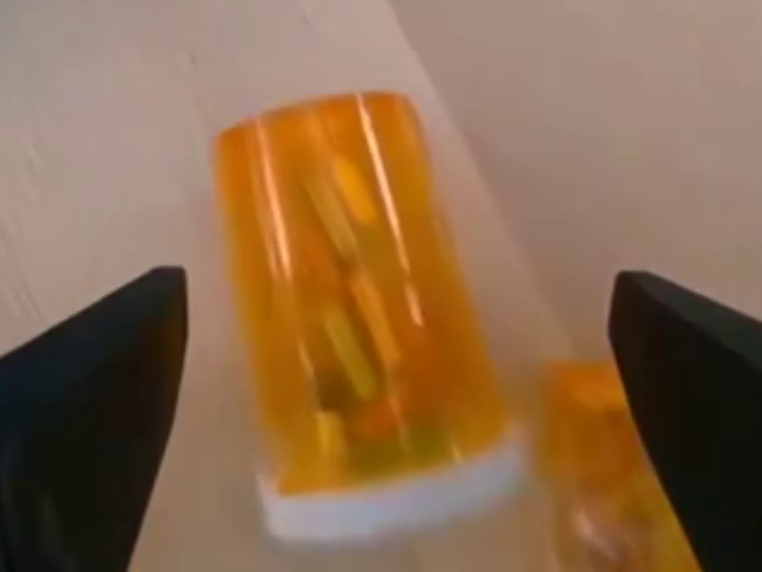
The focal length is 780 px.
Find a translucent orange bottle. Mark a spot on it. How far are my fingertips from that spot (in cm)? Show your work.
Where the fingertips would meet: pixel (406, 312), depth ≈ 10.9 cm
Translucent orange bottle: pixel (394, 445), depth ≈ 11.7 cm
Forward = object depth - fingertip depth = 11.7 - 10.9 = 0.8 cm
Right of the fingertips ≈ -0.1 cm
Down from the fingertips ≈ 2.1 cm
Straight-line distance = √(forward² + right² + down²) = √(0.8² + (-0.1)² + 2.1²) = 2.2 cm
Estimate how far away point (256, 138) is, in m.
0.128
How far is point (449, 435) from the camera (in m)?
0.119
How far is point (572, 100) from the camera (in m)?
0.166
